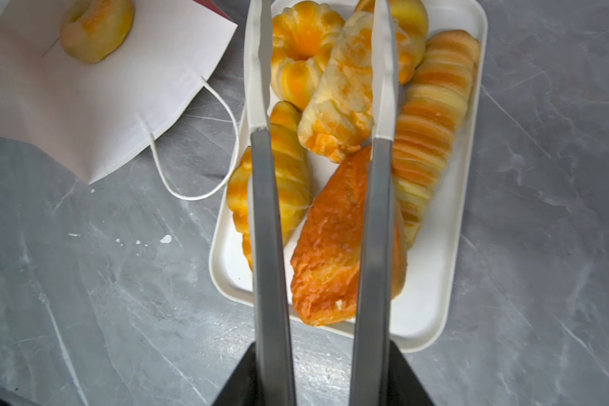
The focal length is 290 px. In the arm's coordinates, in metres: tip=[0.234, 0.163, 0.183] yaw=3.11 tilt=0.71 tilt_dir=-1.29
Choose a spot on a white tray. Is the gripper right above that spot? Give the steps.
White tray: pixel (420, 305)
Spot straight below the gripper: (318, 355)
Gap right in the picture ≈ 0.044 m
Gap up in the picture ≈ -0.011 m (measured in the arm's xy plane; from this camera angle, the point appears above the landing spot)
Picture right, in the arm's axes = (cos(yaw), sin(yaw)) = (cos(3.11), sin(3.11)) = (-1.000, 0.032)
Picture up, in the arm's axes = (-sin(yaw), cos(yaw)) = (-0.032, -1.000)
Move = gap right × picture right + gap up × picture up = 0.044 × (-1.000, 0.032) + (-0.011) × (-0.032, -1.000) = (-0.044, 0.012) m
Goal = tip + move = (0.234, 0.163) + (-0.044, 0.012) = (0.190, 0.175) m
Length of the move = √((-0.044)² + 0.012²) = 0.046 m
Lined up (within 0.02 m)? 0.046 ≥ 0.02, so no
